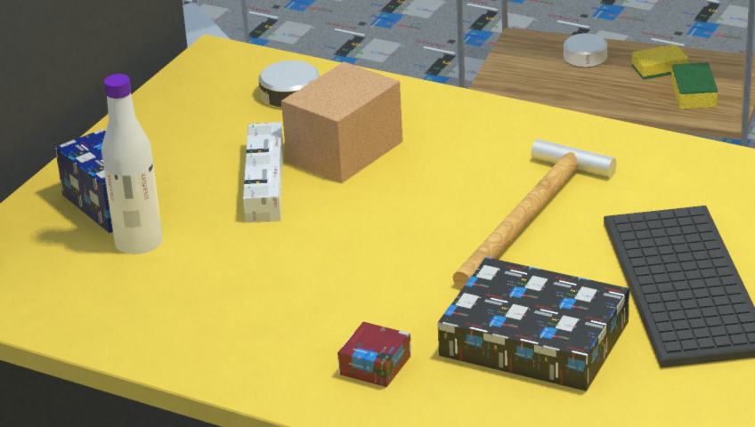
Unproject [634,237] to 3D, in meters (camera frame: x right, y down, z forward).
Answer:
(0.313, 0.029, 2.452)

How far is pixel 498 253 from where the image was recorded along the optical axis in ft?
8.017

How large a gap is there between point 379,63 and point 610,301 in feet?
8.036

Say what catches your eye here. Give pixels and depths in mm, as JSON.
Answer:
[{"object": "box", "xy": [342, 121], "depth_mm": 2577}]

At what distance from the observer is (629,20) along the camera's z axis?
4804 mm

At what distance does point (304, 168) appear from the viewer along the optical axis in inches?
104.50

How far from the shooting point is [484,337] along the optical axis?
225.3 centimetres

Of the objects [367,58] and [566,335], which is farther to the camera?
[367,58]

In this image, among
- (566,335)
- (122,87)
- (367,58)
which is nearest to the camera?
(566,335)

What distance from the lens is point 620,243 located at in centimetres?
244.8

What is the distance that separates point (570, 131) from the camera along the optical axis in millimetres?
2704

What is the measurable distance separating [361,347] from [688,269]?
0.416 m

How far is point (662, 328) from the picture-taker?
90.26 inches

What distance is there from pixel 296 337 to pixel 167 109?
0.582 meters

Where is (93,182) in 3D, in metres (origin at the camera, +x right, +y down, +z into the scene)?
(-0.357, -0.039, 2.529)

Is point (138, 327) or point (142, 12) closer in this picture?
point (138, 327)

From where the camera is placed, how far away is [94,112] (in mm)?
2849

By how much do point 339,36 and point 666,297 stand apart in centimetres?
255.0
